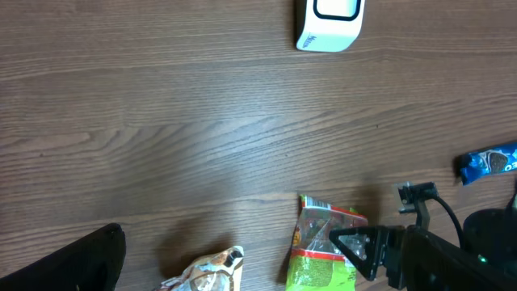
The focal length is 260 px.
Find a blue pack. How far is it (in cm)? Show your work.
Pixel: (494, 161)
Edges: (485, 150), (493, 174)
Size in pixels = √((493 - 485)² + (174 - 150)²) = 25 px
Physical size ≈ 4.4 cm
Depth = focal length × physical size / size in pixels = 260 × 4.4 / 25 = 45.8 cm
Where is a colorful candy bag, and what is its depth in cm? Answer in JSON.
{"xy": [321, 271], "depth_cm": 38.8}
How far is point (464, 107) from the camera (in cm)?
49.9
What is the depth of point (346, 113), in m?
0.449
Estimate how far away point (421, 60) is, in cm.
48.3
